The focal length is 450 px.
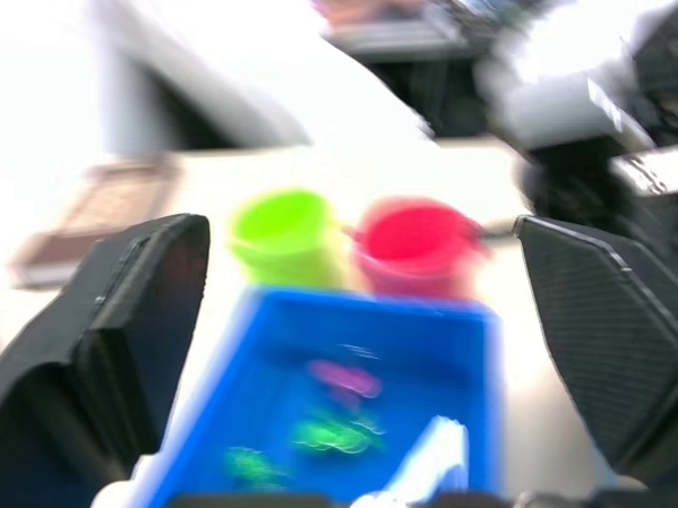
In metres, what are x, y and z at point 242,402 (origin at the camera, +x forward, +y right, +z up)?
(0.317, -0.069, -0.106)

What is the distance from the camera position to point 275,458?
1.005 feet

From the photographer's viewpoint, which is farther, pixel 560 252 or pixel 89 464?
pixel 560 252

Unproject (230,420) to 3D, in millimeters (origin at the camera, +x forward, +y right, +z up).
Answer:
(301, -74, -113)

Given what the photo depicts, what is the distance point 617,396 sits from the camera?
0.07 meters

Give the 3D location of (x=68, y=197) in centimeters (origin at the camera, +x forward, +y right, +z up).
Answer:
(68.8, -42.5, 8.9)

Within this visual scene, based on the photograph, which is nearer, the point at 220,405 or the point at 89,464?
the point at 89,464

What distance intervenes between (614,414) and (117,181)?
826 millimetres

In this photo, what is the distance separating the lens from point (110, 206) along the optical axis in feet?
2.28

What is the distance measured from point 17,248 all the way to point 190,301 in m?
0.67

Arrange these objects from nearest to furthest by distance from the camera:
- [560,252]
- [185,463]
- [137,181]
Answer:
[560,252] → [185,463] → [137,181]

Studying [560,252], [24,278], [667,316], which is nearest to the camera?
[667,316]

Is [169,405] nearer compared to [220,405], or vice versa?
[169,405]

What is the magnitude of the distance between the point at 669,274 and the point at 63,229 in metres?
0.75

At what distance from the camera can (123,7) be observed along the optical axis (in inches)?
29.59

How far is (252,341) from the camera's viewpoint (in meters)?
0.34

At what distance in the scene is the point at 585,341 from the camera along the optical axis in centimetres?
7.4

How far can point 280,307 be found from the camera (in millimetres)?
356

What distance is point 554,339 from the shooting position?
8.5cm

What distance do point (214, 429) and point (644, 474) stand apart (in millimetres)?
267

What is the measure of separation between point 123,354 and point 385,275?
11.90 inches

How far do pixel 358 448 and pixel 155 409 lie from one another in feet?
0.86

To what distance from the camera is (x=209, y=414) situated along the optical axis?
285 mm
